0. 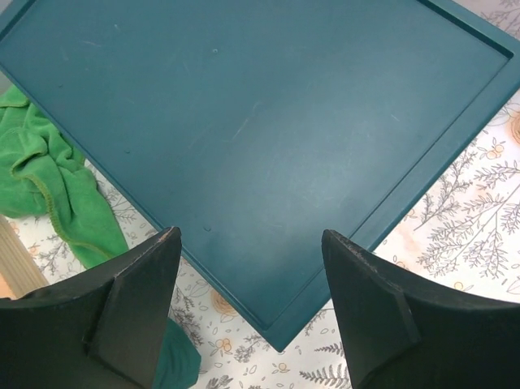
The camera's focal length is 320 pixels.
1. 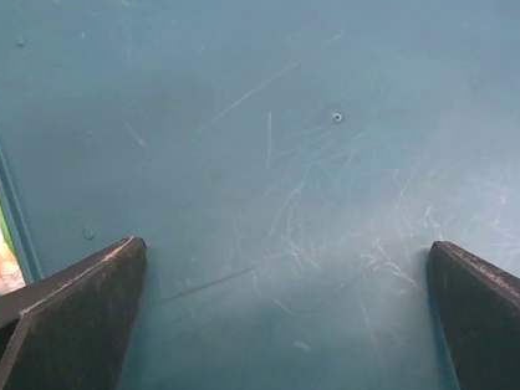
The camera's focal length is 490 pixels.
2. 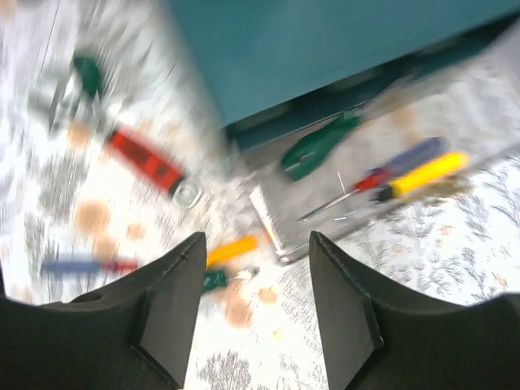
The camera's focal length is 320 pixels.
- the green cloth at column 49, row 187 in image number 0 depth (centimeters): 35
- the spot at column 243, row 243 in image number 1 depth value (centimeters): 16
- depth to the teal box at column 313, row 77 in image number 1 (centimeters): 17
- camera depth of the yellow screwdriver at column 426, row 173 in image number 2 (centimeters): 31
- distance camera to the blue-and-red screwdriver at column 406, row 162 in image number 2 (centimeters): 31
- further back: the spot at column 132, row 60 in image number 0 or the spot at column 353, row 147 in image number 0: spot at column 132, row 60 in image number 0
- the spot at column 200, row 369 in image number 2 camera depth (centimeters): 35
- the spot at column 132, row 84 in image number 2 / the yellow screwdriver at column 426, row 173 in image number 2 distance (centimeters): 37
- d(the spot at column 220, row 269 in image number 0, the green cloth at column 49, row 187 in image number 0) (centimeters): 26
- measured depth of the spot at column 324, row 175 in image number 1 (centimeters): 16
